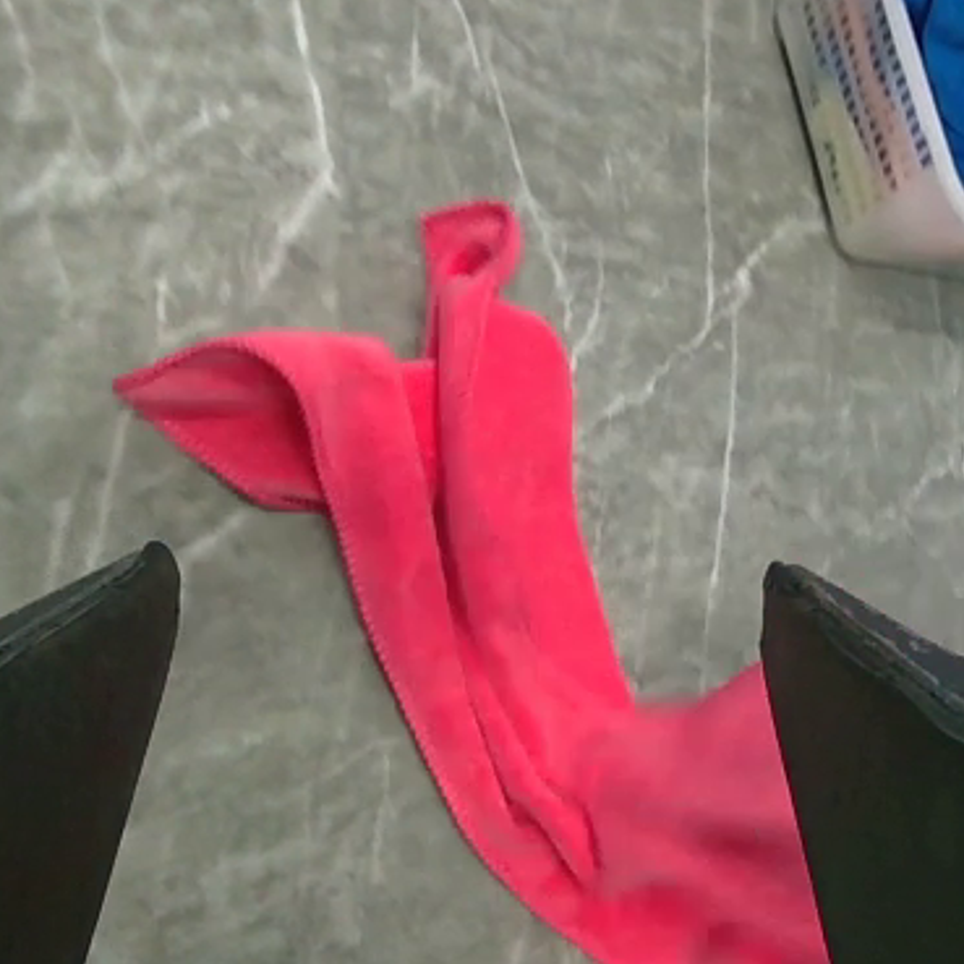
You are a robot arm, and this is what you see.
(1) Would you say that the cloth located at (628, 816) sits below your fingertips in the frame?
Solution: Yes.
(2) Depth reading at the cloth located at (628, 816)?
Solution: That's 385 millimetres.
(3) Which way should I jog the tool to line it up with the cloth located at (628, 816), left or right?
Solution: Looks like right.
